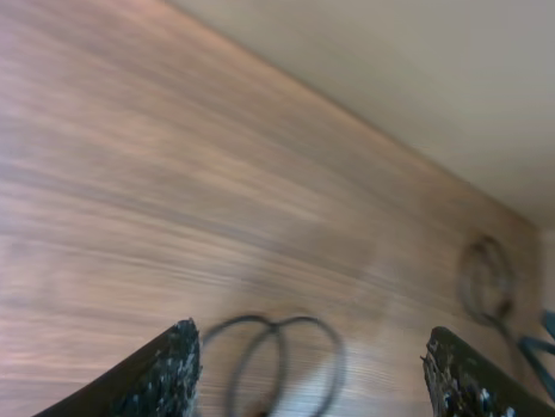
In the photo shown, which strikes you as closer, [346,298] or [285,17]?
[285,17]

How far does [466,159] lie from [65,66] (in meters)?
0.576

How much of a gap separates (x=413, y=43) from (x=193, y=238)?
32.2 centimetres

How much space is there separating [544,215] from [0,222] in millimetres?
904

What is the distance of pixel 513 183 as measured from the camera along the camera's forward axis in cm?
67.3

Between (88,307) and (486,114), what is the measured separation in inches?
20.60

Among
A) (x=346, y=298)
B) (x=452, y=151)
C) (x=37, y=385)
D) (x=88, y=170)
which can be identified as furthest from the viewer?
(x=452, y=151)

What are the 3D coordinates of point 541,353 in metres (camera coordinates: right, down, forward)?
(0.316, 0.173, 0.430)

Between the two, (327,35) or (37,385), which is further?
(327,35)

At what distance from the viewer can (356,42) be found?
43.9cm

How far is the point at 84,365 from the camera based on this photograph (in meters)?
0.349

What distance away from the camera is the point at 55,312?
34.4cm

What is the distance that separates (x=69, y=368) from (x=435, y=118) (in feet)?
1.711

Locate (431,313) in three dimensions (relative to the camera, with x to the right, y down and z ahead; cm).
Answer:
(24.7, 16.8, 59.7)

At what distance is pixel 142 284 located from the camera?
0.383 m

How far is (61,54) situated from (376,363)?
0.510 metres

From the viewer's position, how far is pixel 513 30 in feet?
1.215

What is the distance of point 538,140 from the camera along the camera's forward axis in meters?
0.532

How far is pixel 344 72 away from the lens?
491mm

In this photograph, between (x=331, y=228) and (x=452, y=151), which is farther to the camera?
(x=452, y=151)

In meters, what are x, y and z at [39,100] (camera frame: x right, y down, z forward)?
(-0.208, -0.095, 0.363)

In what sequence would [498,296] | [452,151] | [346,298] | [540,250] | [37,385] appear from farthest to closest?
1. [540,250]
2. [498,296]
3. [452,151]
4. [346,298]
5. [37,385]

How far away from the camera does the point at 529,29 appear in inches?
14.33
